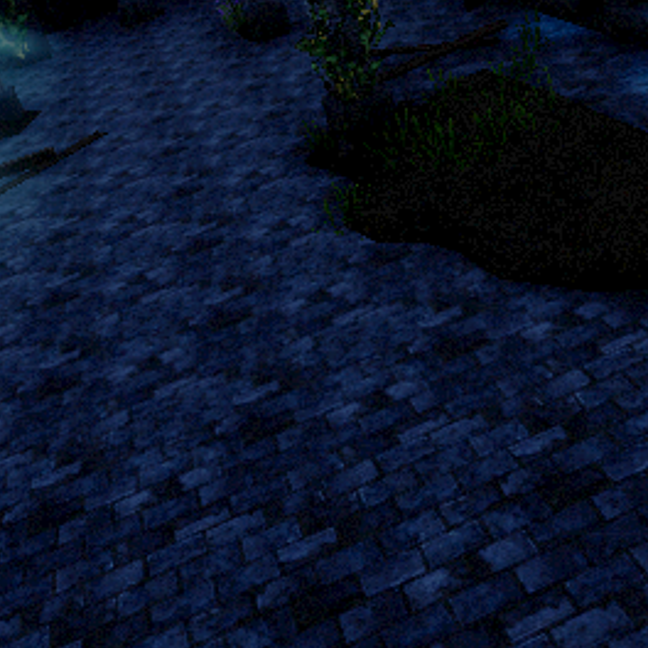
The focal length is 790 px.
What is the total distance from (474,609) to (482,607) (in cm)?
4

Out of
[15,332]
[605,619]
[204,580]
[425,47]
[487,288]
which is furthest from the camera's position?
[425,47]

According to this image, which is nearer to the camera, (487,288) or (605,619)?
(605,619)

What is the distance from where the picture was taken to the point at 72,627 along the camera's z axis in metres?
4.72

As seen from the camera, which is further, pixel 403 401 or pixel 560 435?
pixel 403 401

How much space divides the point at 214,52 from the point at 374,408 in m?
10.7

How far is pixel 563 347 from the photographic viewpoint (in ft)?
17.7

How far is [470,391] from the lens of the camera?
5312 mm

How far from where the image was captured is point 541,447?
15.6 feet

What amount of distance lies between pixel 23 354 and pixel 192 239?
2007 millimetres

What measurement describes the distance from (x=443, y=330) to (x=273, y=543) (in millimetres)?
2053

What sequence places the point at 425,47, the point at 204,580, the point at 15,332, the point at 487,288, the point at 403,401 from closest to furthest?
the point at 204,580 → the point at 403,401 → the point at 487,288 → the point at 15,332 → the point at 425,47

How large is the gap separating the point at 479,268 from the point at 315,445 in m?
2.14

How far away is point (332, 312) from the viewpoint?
6480mm

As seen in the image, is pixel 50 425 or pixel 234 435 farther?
pixel 50 425

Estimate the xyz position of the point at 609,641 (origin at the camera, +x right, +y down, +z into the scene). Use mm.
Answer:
(1339, 1450, 3758)

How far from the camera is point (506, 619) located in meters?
3.99

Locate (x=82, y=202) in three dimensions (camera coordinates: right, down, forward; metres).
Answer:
(-2.99, -1.57, 9.88)

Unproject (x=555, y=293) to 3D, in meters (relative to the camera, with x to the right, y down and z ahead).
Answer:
(1.77, -0.26, 5.88)

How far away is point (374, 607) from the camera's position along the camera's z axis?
4.25m

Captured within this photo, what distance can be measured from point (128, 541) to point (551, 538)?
2564mm

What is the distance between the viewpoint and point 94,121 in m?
12.6

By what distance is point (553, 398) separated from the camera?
5.05m
